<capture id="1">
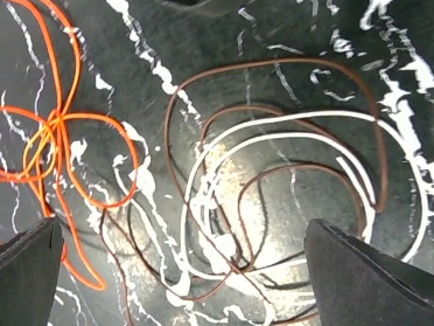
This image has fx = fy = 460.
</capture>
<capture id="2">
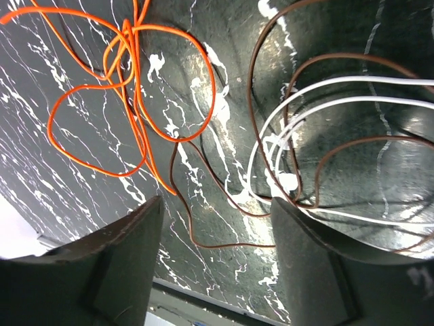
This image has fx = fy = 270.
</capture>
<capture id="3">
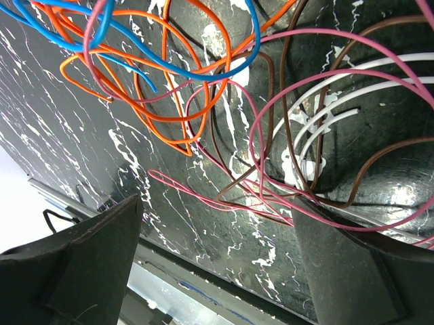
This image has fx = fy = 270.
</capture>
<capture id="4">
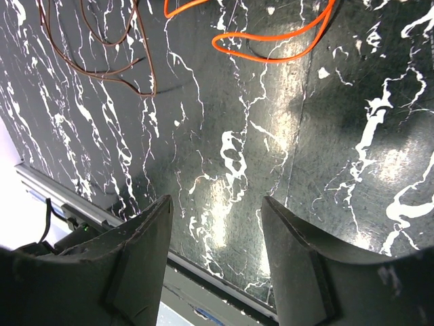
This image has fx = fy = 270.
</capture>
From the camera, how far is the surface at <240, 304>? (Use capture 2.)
Around 31.4 centimetres.

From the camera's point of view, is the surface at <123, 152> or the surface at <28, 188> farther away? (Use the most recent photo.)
The surface at <28, 188>.

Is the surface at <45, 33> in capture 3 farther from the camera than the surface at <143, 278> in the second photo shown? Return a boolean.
False

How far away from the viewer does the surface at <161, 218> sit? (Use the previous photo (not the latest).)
Around 30.8 centimetres.

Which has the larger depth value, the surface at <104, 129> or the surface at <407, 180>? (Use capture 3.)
The surface at <104, 129>.

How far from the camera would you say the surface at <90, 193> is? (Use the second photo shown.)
Around 34.0 centimetres.

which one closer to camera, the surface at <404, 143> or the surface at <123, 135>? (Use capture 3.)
The surface at <404, 143>.

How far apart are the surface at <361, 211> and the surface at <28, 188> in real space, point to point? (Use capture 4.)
Around 74.0 centimetres.

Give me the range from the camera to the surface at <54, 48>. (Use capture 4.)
Around 30.5 centimetres.

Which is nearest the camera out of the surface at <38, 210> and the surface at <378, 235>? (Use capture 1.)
The surface at <378, 235>.

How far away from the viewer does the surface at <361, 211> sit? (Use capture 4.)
Around 18.4 centimetres.

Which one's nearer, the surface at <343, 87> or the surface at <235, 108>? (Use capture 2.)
The surface at <343, 87>.

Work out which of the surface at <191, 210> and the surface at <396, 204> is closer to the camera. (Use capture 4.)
The surface at <396, 204>.

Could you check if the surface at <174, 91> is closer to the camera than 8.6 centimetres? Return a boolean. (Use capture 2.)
False

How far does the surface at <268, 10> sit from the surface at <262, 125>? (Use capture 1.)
Around 5.7 centimetres.

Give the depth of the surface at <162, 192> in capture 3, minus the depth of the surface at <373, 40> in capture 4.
12.3 centimetres.

